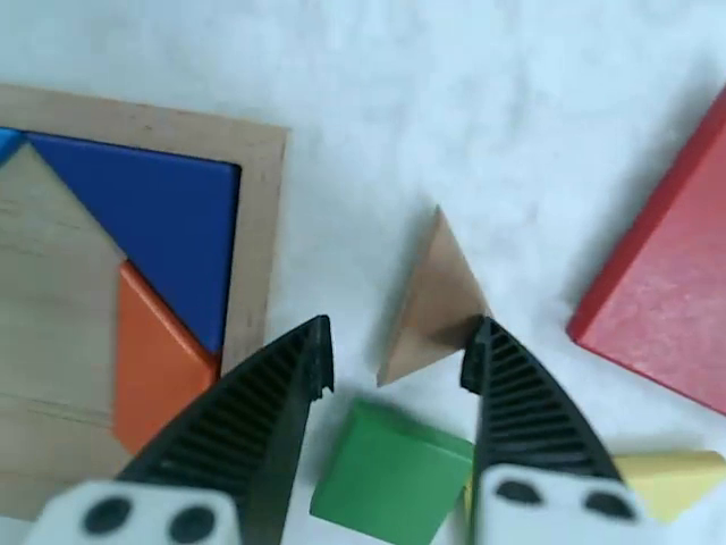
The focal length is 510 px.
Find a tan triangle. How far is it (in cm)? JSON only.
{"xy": [437, 298], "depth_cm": 11.8}
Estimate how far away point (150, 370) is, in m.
0.129
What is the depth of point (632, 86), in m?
0.109
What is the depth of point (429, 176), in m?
0.118
